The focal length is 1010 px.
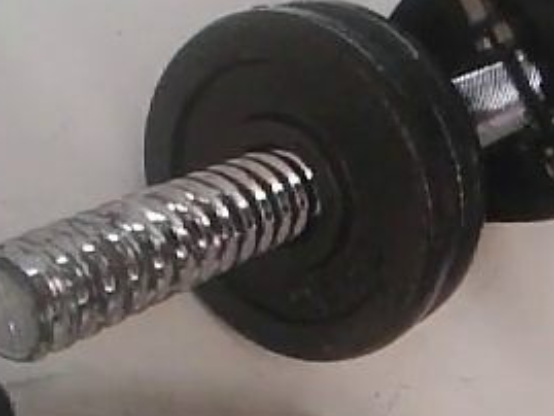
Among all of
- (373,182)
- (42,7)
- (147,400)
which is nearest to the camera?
(373,182)

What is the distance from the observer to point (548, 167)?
0.829ft

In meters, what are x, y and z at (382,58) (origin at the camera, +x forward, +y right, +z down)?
(0.224, 0.023, -0.033)

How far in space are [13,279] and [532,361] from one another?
230 millimetres

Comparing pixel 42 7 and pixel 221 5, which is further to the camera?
pixel 221 5

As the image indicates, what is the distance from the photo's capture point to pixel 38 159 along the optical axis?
0.280 metres

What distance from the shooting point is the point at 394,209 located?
22.5cm

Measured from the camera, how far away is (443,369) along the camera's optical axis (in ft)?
1.087

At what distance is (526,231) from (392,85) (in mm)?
193

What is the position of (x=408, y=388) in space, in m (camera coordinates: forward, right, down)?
(0.318, 0.041, 0.057)

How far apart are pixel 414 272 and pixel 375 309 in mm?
16

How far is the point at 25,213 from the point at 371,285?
94mm

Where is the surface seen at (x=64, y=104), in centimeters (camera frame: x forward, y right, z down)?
(29.3, -5.9, -2.9)

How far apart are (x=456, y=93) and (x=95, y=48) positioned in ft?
0.401

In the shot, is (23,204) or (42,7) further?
(42,7)

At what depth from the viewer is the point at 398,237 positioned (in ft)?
0.744

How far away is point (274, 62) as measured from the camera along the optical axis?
23.6 cm

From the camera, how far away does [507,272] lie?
1.233 feet

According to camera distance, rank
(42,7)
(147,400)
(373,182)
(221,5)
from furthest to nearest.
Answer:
1. (221,5)
2. (42,7)
3. (147,400)
4. (373,182)

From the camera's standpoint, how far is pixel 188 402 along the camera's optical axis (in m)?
0.270

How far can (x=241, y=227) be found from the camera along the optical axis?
21.5cm

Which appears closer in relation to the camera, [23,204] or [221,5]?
[23,204]
